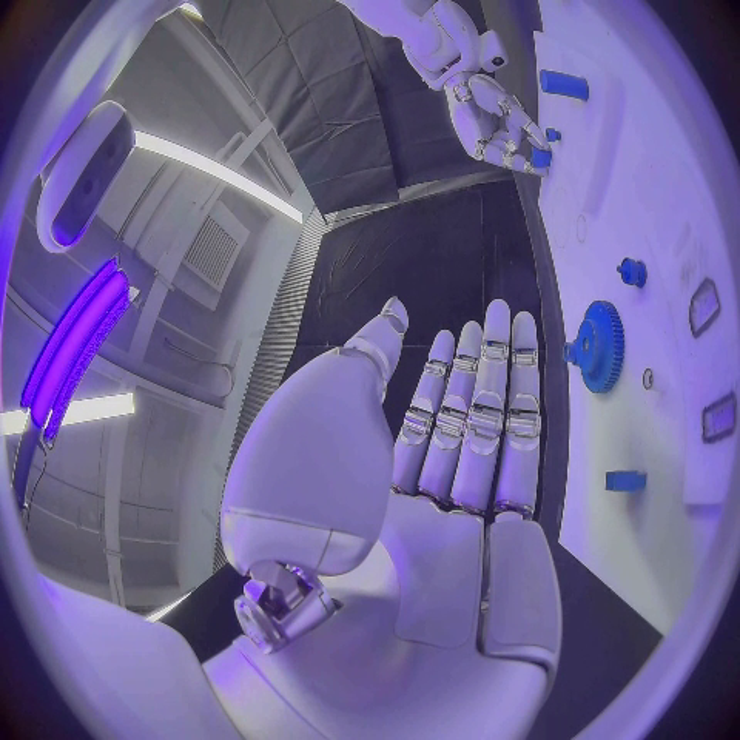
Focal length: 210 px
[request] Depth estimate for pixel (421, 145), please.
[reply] Somewhere near 0.892 metres.
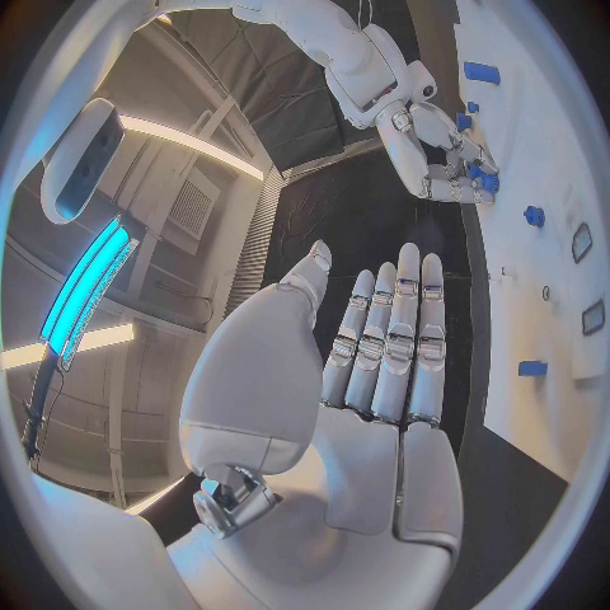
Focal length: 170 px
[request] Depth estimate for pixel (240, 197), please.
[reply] Somewhere near 1.774 metres.
